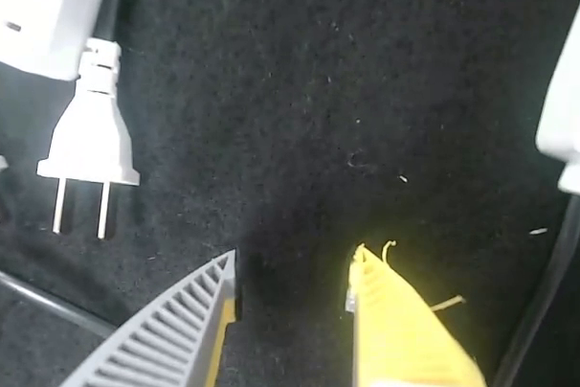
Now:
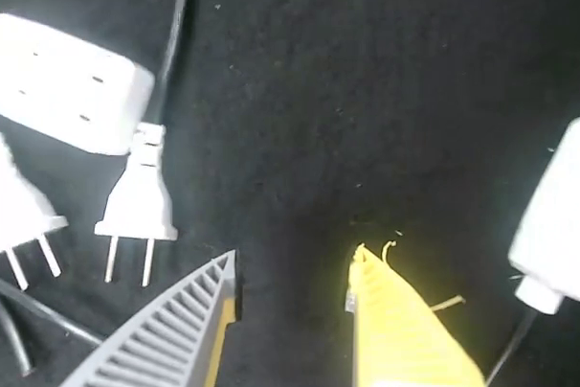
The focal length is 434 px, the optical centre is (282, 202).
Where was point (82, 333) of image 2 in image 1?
[30, 293]
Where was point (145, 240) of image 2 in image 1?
[101, 185]
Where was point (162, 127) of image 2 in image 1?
[116, 46]
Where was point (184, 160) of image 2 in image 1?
[144, 87]
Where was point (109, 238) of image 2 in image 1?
[56, 180]
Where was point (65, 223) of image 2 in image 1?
[4, 164]
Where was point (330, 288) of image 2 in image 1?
[319, 239]
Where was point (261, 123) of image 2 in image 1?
[239, 41]
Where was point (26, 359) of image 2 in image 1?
out of view
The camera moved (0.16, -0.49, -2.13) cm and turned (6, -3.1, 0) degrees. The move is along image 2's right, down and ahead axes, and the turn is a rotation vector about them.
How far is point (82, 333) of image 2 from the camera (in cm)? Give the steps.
Same point in image 1: (30, 293)
Lens distortion: small
Corrected for the turn = (30, 293) rotated by (-6, 3.1, 0) degrees = (54, 338)
Parallax in x = 54 − 82 = -28 px
Pixels from centre = 54 − 282 = -228 px
Depth = (focal length × move right − pixels from centre × move ahead) ÷ parallax = (434 × 0.16 − (-228) × (-2.13)) ÷ (-28) = (69.44 − 485.64) ÷ (-28) = -416.2 ÷ (-28) = 14.9 cm
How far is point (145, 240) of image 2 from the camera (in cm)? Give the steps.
Same point in image 1: (101, 185)
Lens distortion: small
Corrected for the turn = (101, 185) rotated by (-6, 3.1, 0) degrees = (128, 230)
Parallax in x = 128 − 145 = -17 px
Pixels from centre = 128 − 282 = -154 px
Depth = (focal length × move right − pixels from centre × move ahead) ÷ parallax = (434 × 0.16 − (-154) × (-2.13)) ÷ (-17) = (69.44 − 328.02) ÷ (-17) = -258.58 ÷ (-17) = 15.2 cm
